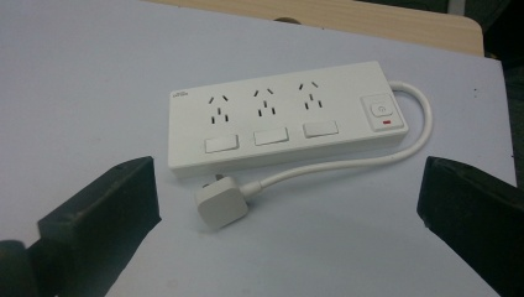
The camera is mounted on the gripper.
Question: I'd like the distance from the camera to the power strip.
Answer: The power strip sits about 0.245 metres away.

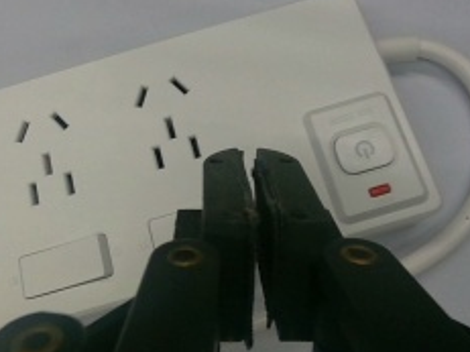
Question: I'd like the distance from the camera to the power switch at <363, 145>.
Answer: The power switch at <363, 145> sits about 0.141 metres away.

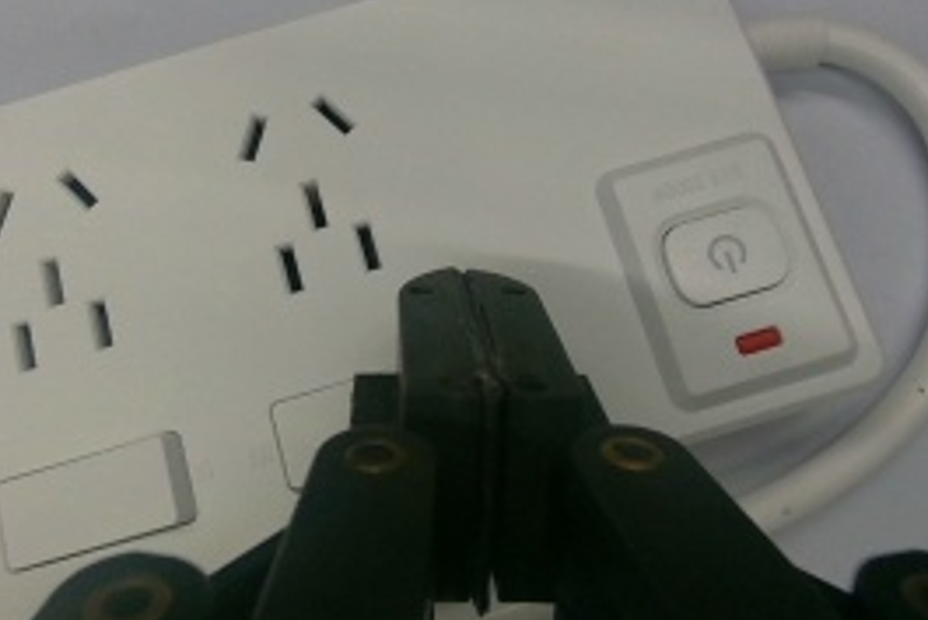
Question: I'd like the distance from the camera to the power switch at <723, 246>.
Answer: The power switch at <723, 246> sits about 0.115 metres away.

